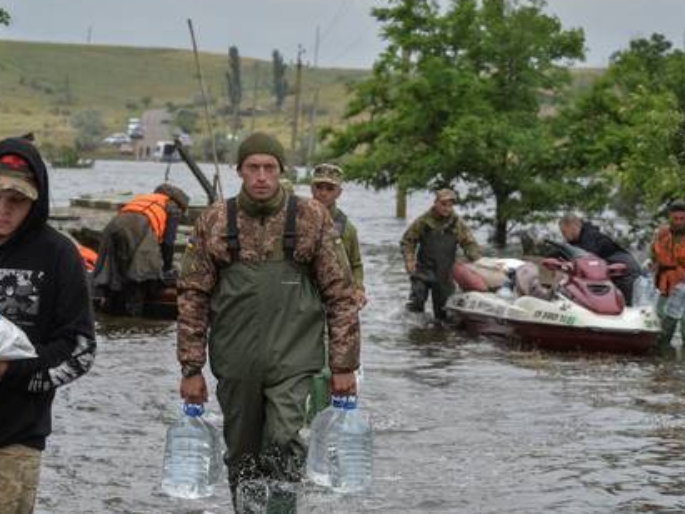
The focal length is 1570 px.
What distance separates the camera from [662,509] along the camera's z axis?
9.65 m

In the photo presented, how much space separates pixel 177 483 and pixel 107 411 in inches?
226

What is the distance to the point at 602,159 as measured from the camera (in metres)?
37.6

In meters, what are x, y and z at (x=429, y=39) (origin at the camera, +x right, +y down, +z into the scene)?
(2.17, -5.44, 39.38)

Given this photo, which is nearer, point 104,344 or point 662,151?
point 104,344

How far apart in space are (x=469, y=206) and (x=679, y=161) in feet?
38.1

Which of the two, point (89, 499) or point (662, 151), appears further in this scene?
point (662, 151)

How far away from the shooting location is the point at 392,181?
132 feet

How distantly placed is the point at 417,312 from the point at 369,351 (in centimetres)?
332

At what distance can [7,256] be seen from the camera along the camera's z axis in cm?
552

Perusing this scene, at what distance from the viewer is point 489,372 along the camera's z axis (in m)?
16.1

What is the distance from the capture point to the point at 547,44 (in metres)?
39.9

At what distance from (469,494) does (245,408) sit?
3328mm

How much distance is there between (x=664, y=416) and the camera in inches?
528

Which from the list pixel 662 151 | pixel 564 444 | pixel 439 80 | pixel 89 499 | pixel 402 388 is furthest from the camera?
pixel 439 80

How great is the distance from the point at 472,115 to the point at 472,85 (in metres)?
0.99

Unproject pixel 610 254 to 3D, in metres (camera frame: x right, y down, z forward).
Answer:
(3.18, -0.03, 18.68)

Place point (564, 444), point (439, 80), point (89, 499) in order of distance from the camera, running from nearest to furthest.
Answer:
point (89, 499) → point (564, 444) → point (439, 80)

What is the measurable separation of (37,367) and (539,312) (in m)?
12.8

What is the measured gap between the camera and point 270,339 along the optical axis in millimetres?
6963

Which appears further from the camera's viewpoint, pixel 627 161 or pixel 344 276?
pixel 627 161

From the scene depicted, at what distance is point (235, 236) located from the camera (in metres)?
6.96

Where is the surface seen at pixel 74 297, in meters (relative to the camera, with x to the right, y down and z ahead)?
(-0.95, 0.15, 5.58)
